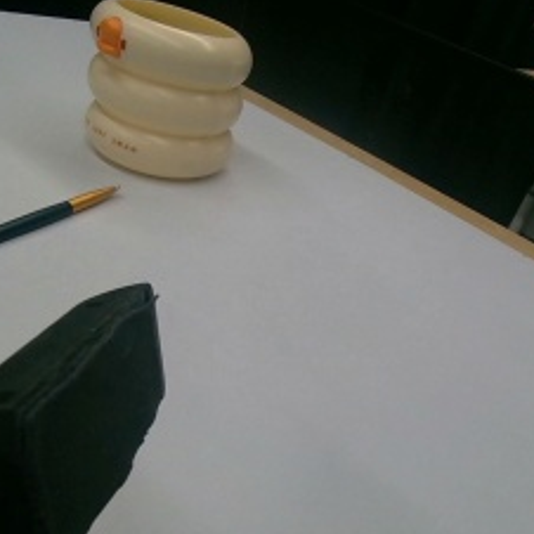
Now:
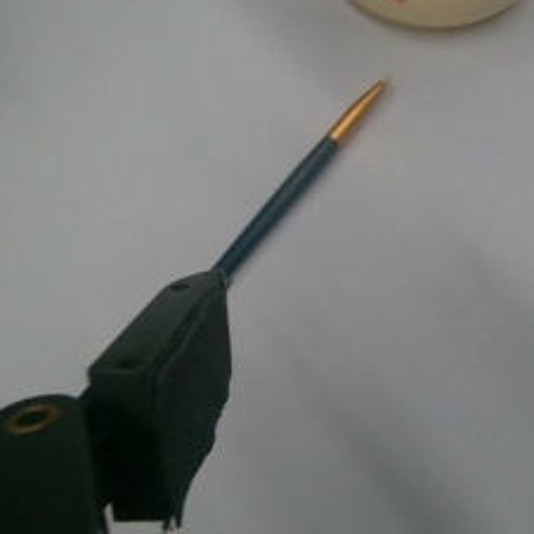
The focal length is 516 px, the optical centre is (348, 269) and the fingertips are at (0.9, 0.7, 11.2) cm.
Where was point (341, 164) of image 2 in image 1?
[70, 222]
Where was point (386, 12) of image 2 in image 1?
[123, 160]
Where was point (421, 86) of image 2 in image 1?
[143, 198]
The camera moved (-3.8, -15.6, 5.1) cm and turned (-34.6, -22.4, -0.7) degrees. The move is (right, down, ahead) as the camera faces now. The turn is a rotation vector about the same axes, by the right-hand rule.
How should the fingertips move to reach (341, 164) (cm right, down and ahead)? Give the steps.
In image 1: (70, 222)
Lens distortion: small
Without the rotation = (70, 222) rotated by (34.6, 22.4, 0.7) degrees = (263, -132)
Disparity in y = -132 - 164 = -296 px
Pixels from centre = -132 - 269 = -401 px
Depth = (focal length × move down - pixels from centre × move ahead) / disparity = (516 × (-15.6) - (-401) × 5.1) / (-296) = (-8049.6 - (-2045.1)) / (-296) = -6004.5 / (-296) = 20.3 cm
Right of the camera = (x - centre x) × depth / focal length = (341 - 348) × 20.3 / 516 = -0.3 cm
Down from the camera = (y - centre y) × depth / focal length = (164 - 269) × 20.3 / 516 = -4.1 cm
From the fingertips = (right, down, depth) - fingertips = (-0.3, -4.1, 20.3) - (0.9, 0.7, 11.2) = (-1.2, -4.8, 9.1) cm
Between the fingers? no
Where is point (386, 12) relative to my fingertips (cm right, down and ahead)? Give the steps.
In image 1: (123, 160)
Lens distortion: small
Without the rotation = (123, 160) rotated by (34.6, 22.4, 0.7) degrees = (306, -240)
Disparity in y = -240 - 12 = -252 px
Pixels from centre = -240 - 269 = -509 px
Depth = (focal length × move down - pixels from centre × move ahead) / disparity = (516 × (-15.6) - (-509) × 5.1) / (-252) = (-8049.6 - (-2595.9)) / (-252) = -5453.7 / (-252) = 21.6 cm
Right of the camera = (x - centre x) × depth / focal length = (386 - 348) × 21.6 / 516 = 1.6 cm
Down from the camera = (y - centre y) × depth / focal length = (12 - 269) × 21.6 / 516 = -10.8 cm
From the fingertips = (right, down, depth) - fingertips = (1.6, -10.8, 21.6) - (0.9, 0.7, 11.2) = (0.7, -11.5, 10.4) cm
Between the fingers? no
